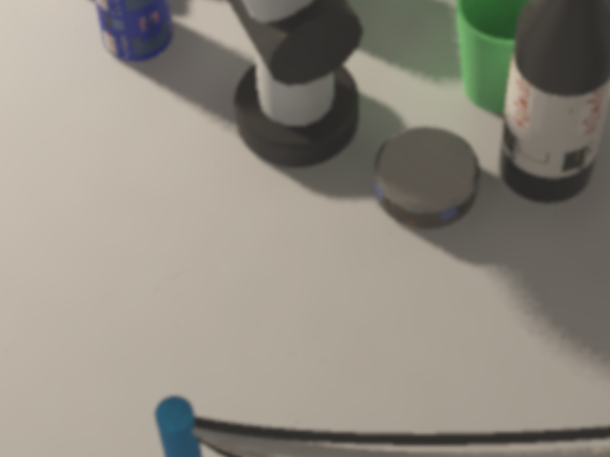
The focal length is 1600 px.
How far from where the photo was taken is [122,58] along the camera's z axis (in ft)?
4.73

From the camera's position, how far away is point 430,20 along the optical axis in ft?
4.80

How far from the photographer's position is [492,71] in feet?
4.43

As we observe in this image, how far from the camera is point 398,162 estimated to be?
1.34m
